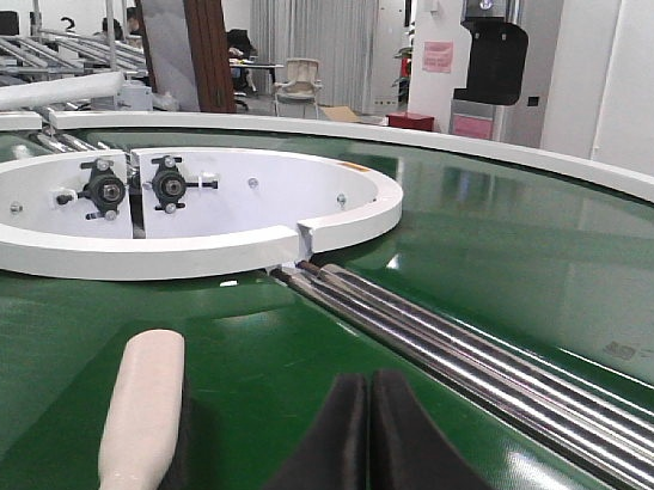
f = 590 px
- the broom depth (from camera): 30.1 cm
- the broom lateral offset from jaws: left: 11.3 cm
